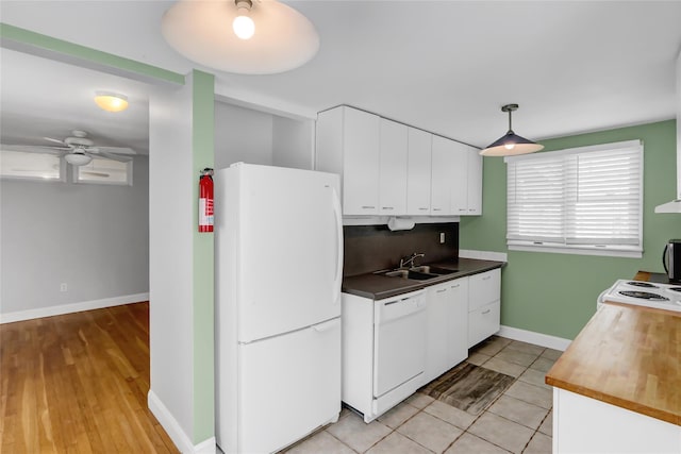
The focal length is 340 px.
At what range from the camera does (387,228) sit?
141 inches

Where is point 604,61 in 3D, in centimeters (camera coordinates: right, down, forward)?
(148, -93, 193)

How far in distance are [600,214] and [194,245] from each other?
3.71 metres

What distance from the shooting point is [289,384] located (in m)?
2.15

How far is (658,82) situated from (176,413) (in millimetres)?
3810

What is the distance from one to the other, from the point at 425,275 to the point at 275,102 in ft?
7.01

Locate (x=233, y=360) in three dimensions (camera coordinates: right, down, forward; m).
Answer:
(-0.63, 0.79, 2.03)

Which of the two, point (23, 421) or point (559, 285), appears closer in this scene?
point (23, 421)

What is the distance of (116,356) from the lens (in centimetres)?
363

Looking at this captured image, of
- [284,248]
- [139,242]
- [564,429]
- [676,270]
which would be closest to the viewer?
[564,429]

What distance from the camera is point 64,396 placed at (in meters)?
2.83

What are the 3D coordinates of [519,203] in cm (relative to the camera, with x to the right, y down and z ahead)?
(207, -27, 399)

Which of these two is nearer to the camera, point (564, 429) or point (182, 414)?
point (564, 429)

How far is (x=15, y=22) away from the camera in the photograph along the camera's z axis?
59.9 inches

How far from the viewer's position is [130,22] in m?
1.53

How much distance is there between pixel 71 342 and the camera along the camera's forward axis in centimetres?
402

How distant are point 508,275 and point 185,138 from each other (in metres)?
3.71

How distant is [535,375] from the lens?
314 centimetres

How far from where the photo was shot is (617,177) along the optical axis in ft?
10.9

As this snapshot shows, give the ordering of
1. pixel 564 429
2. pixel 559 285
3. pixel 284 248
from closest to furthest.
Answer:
pixel 564 429 → pixel 284 248 → pixel 559 285

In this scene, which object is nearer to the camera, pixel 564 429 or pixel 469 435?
pixel 564 429

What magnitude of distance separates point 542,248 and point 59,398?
4779 millimetres

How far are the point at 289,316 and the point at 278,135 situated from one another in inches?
67.1
